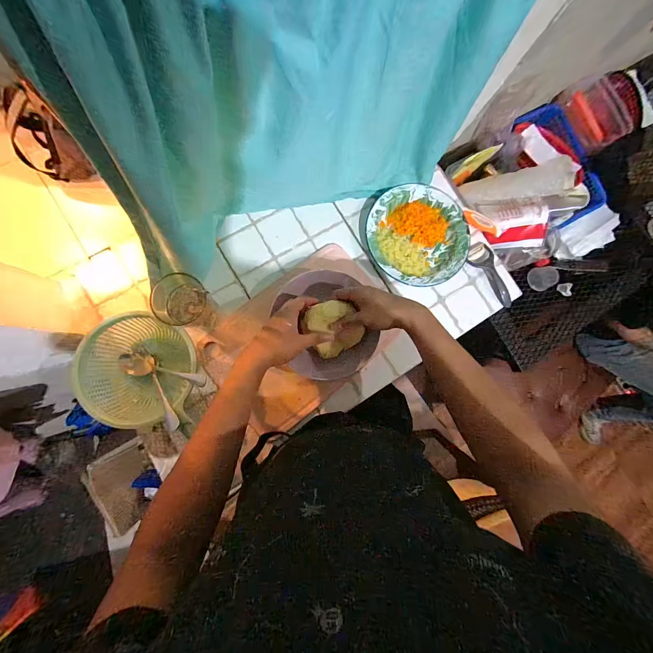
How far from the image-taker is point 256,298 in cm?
58.1

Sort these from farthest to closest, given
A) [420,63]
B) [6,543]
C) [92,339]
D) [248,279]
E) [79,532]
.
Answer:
[79,532] → [6,543] → [248,279] → [92,339] → [420,63]

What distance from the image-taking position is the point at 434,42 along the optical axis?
1.107 feet

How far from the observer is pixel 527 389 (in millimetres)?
1139

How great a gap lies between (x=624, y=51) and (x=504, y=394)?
1.093m

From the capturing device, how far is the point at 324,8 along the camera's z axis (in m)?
0.234

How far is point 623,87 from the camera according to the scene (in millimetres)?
855

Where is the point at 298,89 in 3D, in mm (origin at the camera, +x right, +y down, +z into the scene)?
(-27, -231, 290)

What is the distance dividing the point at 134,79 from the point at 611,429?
1982 mm

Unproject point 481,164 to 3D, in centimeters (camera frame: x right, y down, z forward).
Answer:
(38.0, -39.6, 72.7)

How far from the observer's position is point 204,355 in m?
0.555

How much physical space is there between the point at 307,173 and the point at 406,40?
0.606 ft

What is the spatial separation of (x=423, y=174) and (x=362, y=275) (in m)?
0.234

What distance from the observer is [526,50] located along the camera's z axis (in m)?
0.513

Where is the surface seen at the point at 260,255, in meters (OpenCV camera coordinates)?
(-0.132, -0.142, 0.591)

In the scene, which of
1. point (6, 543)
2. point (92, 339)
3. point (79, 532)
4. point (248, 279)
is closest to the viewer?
point (92, 339)

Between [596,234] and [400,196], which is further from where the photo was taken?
[596,234]

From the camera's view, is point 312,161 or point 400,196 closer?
point 312,161

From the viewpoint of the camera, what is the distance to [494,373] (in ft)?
4.079

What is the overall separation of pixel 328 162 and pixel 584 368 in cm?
133.9

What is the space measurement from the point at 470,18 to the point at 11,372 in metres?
0.862

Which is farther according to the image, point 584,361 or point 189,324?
point 584,361

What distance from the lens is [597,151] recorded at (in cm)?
77.7
